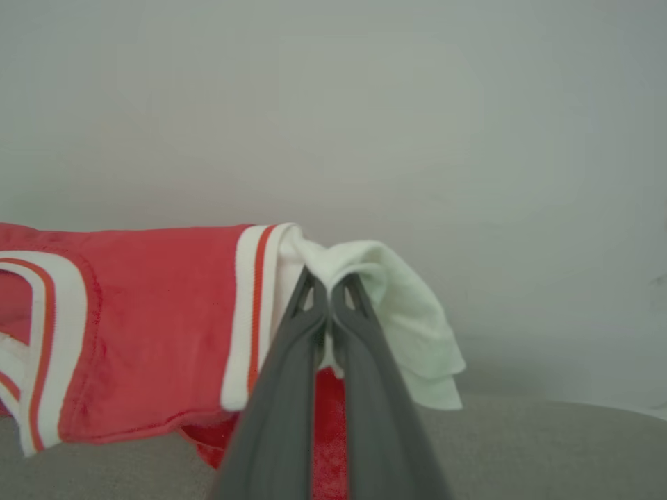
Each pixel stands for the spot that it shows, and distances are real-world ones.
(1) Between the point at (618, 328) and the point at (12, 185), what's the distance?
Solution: 72.3cm
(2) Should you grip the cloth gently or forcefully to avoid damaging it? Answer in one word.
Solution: Gently
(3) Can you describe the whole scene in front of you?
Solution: My dark gripper fingers are pinching a piece of red and white fabric, which stretches off to the left and has a loose white end on the right. Behind it is a plain pale wall, with a grey surface along the bottom of the view.
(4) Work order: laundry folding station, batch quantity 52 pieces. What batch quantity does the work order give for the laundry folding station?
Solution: 52 pieces
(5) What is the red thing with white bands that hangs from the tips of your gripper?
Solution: A piece of fabric, possibly a garment
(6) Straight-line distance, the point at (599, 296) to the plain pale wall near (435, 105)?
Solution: 30.3cm
